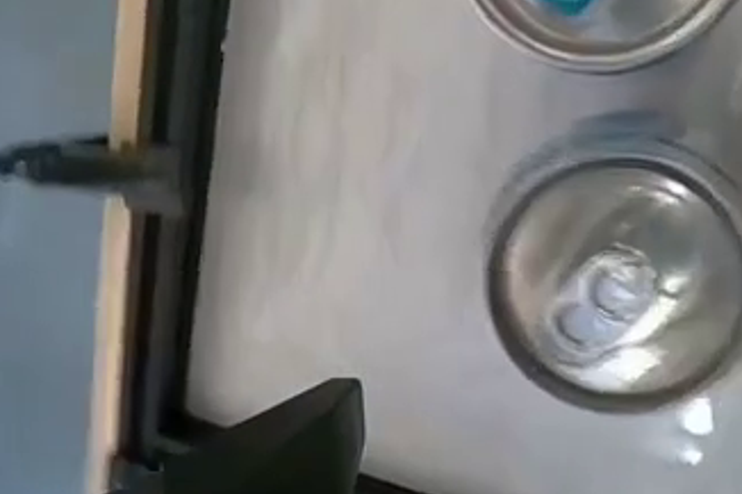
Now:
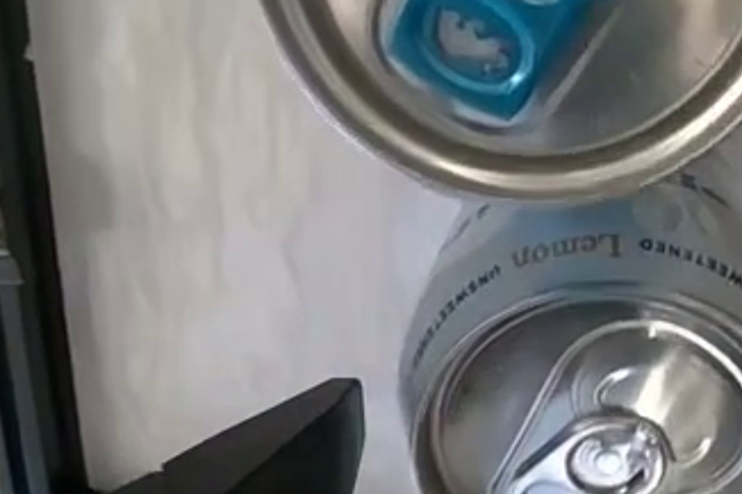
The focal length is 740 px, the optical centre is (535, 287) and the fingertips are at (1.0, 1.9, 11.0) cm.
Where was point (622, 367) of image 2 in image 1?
[634, 222]
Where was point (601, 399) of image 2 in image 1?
[618, 244]
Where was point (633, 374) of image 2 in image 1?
[642, 227]
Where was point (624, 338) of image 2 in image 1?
[637, 201]
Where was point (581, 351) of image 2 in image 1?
[606, 208]
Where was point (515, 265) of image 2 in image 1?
[570, 146]
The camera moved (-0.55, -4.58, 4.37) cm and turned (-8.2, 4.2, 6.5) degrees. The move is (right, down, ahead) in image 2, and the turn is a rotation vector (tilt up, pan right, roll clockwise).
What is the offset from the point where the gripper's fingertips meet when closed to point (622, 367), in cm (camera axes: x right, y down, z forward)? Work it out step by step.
Same point in image 1: (634, 222)
Lens distortion: small
With the camera's turn undone = (634, 222) rotated by (8.2, -4.2, -6.5) degrees = (567, 106)
Parallax in y = 106 - 367 = -261 px
Pixels from centre = 106 - 287 = -181 px
Depth = (focal length * move down - pixels from centre * move ahead) / parallax = (740 * (-4.58) - (-181) * 4.37) / (-261) = (-3389.2 - (-790.97)) / (-261) = -2598.23 / (-261) = 10.0 cm
Right of the camera = (x - centre x) * depth / focal length = (622 - 535) * 10.0 / 740 = 1.2 cm
Down from the camera = (y - centre y) * depth / focal length = (367 - 287) * 10.0 / 740 = 1.1 cm
From the fingertips = (right, down, depth) - fingertips = (1.2, 1.1, 10.0) - (1.0, 1.9, 11.0) = (0.2, -0.8, -1.0) cm
If I closed now, would that point be between the fingertips? maybe
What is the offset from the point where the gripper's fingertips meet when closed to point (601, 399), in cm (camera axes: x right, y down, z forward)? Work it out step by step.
Same point in image 1: (618, 244)
Lens distortion: small
With the camera's turn undone = (618, 244) rotated by (8.2, -4.2, -6.5) degrees = (553, 131)
Parallax in y = 131 - 399 = -268 px
Pixels from centre = 131 - 287 = -156 px
Depth = (focal length * move down - pixels from centre * move ahead) / parallax = (740 * (-4.58) - (-156) * 4.37) / (-268) = (-3389.2 - (-681.72)) / (-268) = -2707.48 / (-268) = 10.1 cm
Right of the camera = (x - centre x) * depth / focal length = (601 - 535) * 10.1 / 740 = 0.9 cm
Down from the camera = (y - centre y) * depth / focal length = (399 - 287) * 10.1 / 740 = 1.5 cm
From the fingertips = (right, down, depth) - fingertips = (0.9, 1.5, 10.1) - (1.0, 1.9, 11.0) = (-0.1, -0.4, -0.9) cm
If I closed now, would that point be between the fingertips? yes
